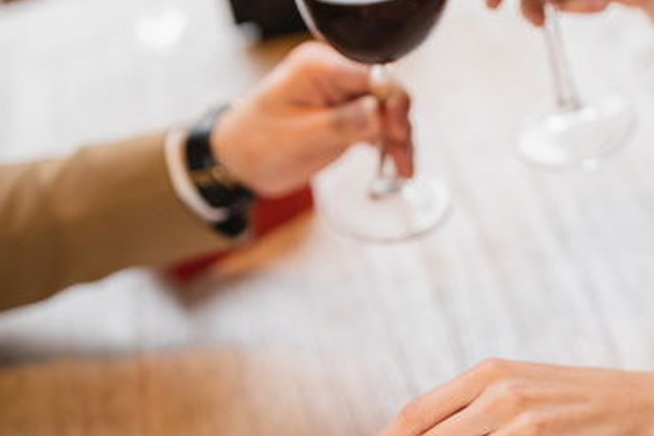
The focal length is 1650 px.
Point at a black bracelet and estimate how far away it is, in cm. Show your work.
Location: (215, 177)
Endpoints: (196, 123), (237, 235)
Size in the image = √((237 - 196)² + (235 - 123)²) = 119 px
Physical size ≈ 6.6 cm
Depth = focal length · physical size / size in the image = 1650 · 6.6 / 119 = 91.5 cm
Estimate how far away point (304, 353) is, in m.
0.863
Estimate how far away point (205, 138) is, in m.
0.921
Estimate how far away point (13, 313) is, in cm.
93.5
